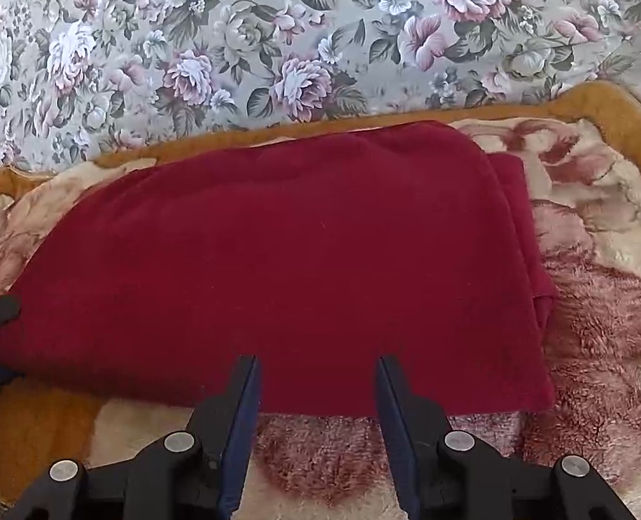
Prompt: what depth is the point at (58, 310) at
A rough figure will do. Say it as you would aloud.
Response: Twenty-two centimetres

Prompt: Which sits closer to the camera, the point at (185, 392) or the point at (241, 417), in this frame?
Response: The point at (241, 417)

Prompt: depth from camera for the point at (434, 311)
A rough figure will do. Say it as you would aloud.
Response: Eighteen centimetres

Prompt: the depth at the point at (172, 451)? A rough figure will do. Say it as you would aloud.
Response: Seven centimetres

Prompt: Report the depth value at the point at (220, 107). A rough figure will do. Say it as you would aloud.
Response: Forty-seven centimetres

